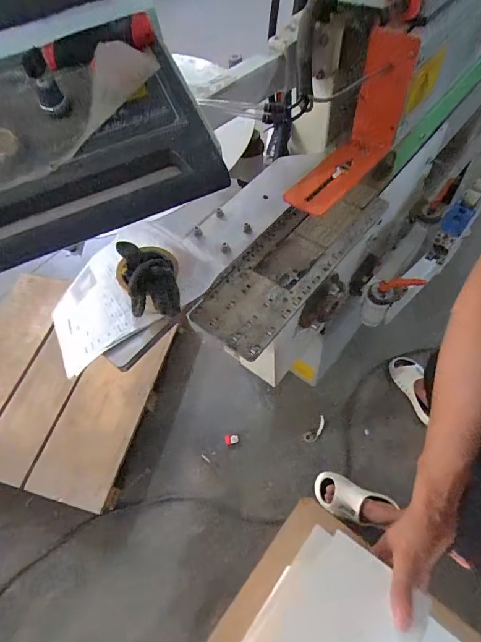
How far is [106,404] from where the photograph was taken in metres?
1.37

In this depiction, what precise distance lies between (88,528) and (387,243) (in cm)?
125.0

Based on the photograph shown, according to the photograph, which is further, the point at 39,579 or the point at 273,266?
the point at 39,579

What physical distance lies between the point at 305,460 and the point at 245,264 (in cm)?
90.2

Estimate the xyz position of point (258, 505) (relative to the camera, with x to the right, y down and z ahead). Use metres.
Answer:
(0.059, 0.614, 1.268)

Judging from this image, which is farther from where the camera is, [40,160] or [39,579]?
[39,579]

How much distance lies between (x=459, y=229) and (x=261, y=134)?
480mm

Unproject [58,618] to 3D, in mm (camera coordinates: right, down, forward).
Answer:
(-526, 860, 1102)

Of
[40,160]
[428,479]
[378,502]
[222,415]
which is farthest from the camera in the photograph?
[222,415]

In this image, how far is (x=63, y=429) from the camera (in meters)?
1.32

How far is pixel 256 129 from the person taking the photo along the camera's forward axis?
86.3cm

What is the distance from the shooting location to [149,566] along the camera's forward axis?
1206mm

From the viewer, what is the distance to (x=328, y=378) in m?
1.45

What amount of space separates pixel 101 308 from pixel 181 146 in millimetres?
337

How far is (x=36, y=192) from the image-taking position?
0.38 metres

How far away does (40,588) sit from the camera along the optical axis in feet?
3.78

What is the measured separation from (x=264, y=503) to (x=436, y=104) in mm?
1200

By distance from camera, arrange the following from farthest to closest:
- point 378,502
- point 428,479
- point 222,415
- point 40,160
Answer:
point 222,415 > point 378,502 > point 428,479 > point 40,160

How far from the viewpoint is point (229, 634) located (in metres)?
1.04

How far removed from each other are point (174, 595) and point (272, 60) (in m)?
1.42

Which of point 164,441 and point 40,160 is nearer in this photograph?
point 40,160

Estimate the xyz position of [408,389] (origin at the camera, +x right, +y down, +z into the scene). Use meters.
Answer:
(0.617, 0.250, 1.397)

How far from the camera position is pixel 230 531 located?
4.079 feet
